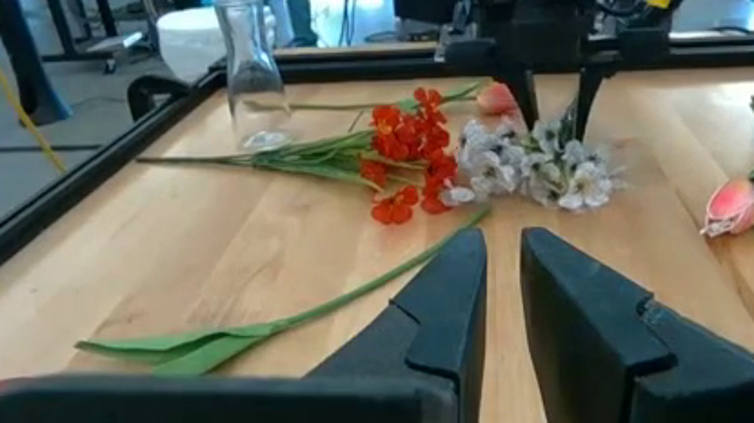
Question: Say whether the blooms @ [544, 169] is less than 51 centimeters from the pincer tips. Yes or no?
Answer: Yes.

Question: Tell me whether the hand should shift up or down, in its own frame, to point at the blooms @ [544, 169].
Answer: Down.

